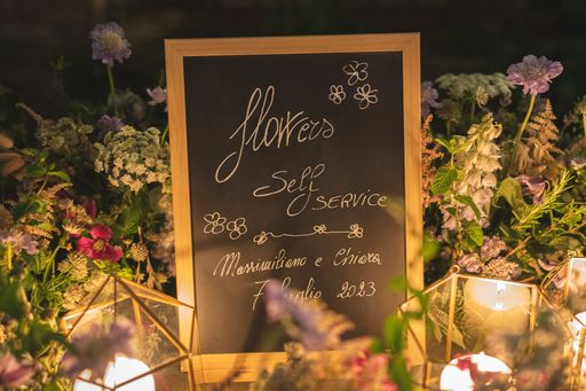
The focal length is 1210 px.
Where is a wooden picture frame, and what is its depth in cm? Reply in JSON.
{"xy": [182, 174], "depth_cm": 141.4}
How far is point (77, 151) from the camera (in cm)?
153.7
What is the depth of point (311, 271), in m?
1.453
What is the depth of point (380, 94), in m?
1.431
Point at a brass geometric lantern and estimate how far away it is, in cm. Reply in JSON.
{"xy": [139, 368], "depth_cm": 128.1}
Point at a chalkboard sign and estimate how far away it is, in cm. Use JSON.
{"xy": [293, 182], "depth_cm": 143.3}
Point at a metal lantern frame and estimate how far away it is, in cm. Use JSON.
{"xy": [139, 314], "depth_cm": 130.7}
